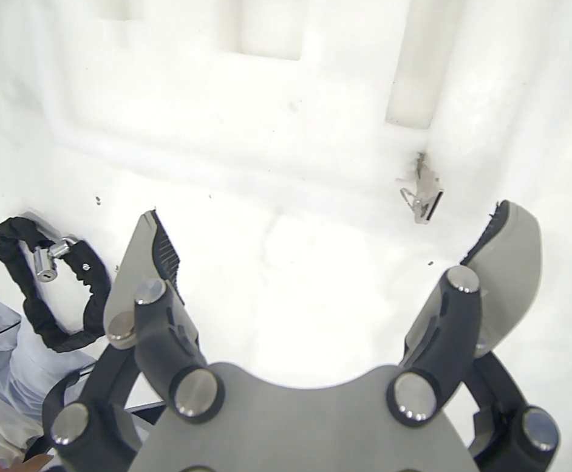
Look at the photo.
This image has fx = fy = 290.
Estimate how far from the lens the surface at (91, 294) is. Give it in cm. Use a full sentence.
Measured from the camera, the surface at (91, 294) is 35.8 cm away.

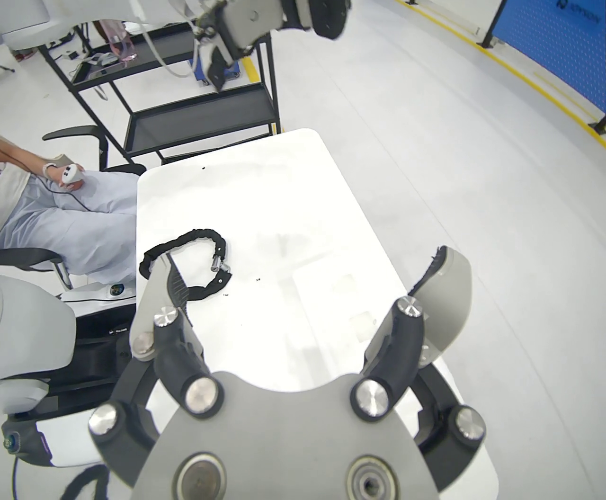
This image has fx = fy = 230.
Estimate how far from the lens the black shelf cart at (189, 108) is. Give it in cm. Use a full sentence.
Measured from the camera, the black shelf cart at (189, 108) is 119.0 cm away.

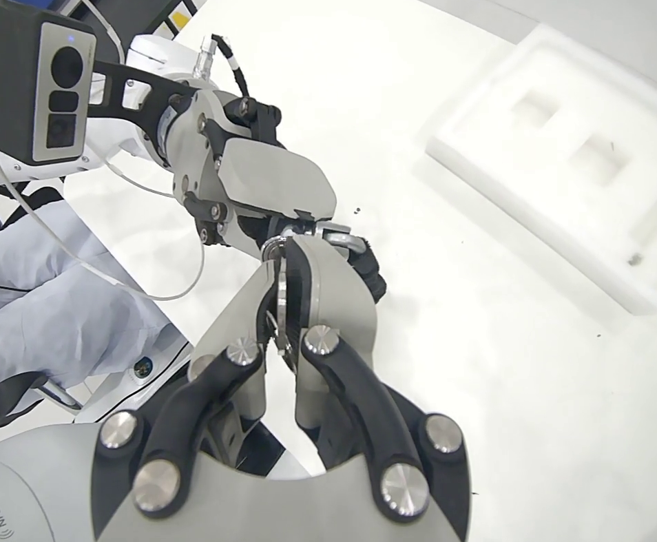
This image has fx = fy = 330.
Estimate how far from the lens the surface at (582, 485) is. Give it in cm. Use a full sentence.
Measured from the camera, the surface at (582, 485) is 36.0 cm away.

